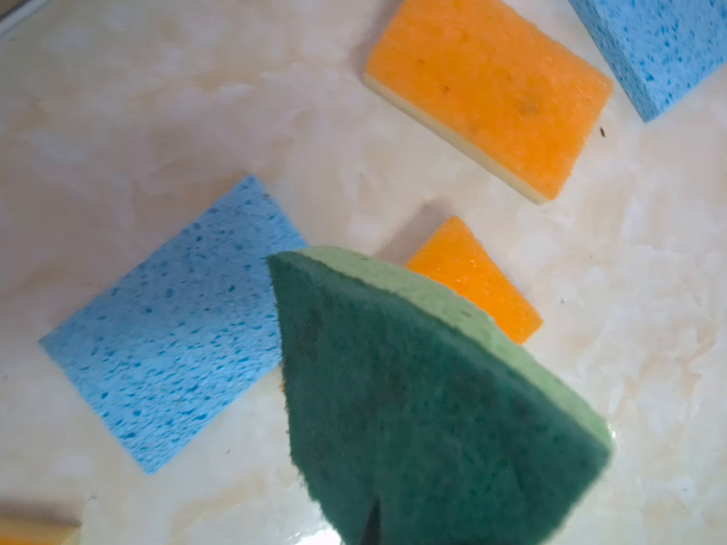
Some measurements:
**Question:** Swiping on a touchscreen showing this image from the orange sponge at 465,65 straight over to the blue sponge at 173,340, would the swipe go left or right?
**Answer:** left

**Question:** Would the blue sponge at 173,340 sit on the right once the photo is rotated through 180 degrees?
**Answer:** yes

